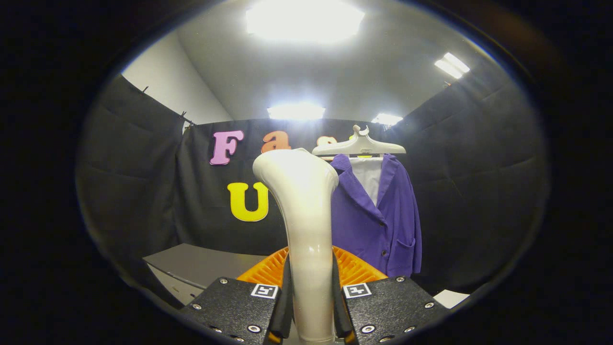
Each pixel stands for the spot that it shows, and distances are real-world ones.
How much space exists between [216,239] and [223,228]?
0.107m

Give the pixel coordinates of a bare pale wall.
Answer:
(167, 86)

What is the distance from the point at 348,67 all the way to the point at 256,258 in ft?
8.344

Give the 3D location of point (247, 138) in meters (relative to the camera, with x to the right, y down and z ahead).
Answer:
(-0.511, -0.367, 1.148)

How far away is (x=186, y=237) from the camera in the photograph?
30.28 inches

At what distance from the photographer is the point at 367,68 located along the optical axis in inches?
63.58

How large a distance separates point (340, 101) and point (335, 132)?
1.833 meters

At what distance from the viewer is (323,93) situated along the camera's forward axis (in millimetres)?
2358

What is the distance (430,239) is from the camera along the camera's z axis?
0.680 meters

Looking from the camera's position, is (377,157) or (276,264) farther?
(377,157)

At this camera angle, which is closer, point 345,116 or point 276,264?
point 276,264

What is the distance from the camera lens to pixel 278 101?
2574 millimetres

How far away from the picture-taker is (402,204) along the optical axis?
48.6 centimetres

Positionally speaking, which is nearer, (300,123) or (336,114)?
(300,123)

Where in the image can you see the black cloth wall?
(479,167)

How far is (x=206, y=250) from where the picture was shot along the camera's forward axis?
0.488 meters

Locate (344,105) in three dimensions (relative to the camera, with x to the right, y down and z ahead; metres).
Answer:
(0.643, -1.674, 2.760)

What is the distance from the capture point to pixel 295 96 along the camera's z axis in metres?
2.421

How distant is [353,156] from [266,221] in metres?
0.759

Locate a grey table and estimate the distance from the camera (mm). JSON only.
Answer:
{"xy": [201, 263], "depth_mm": 371}
